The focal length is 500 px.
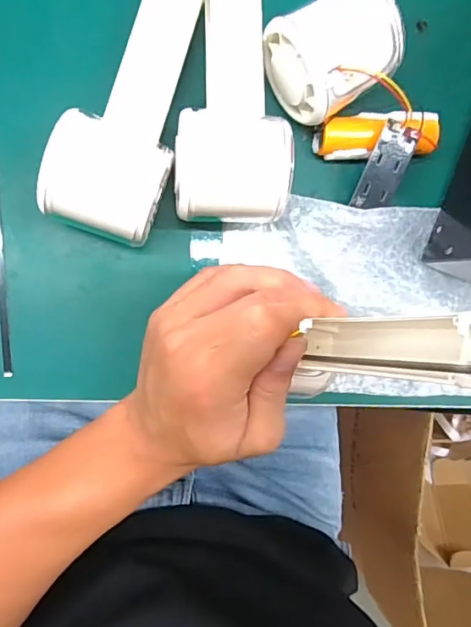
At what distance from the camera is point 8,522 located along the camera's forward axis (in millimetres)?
265

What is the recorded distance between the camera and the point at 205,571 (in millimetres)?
342

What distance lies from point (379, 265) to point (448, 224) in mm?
50

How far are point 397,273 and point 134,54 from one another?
203 millimetres

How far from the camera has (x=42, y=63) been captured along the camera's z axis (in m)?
0.292

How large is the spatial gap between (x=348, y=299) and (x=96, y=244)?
0.158m

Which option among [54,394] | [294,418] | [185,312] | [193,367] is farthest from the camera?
[294,418]

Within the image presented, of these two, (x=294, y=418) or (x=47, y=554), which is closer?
(x=47, y=554)

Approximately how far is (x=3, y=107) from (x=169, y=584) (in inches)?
12.48

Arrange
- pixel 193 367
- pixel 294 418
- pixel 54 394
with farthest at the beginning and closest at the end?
pixel 294 418 > pixel 54 394 > pixel 193 367

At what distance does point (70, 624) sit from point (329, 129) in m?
0.335

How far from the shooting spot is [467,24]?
1.076 ft

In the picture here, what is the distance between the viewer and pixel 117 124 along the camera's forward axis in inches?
10.46

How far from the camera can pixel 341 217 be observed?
30.6 centimetres

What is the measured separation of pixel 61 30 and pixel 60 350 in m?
0.190

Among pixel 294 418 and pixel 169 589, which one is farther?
pixel 294 418

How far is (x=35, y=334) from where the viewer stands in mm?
299

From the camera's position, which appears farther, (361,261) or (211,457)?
(361,261)

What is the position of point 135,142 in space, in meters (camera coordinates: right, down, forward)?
(-0.054, -0.092, 0.270)

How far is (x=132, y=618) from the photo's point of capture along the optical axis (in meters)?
0.302

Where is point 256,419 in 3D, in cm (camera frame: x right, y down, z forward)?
(1.0, 5.0, 23.4)

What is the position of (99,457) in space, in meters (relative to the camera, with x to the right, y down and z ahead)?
(-0.074, 0.079, 0.267)

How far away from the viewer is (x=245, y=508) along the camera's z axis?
1.434ft
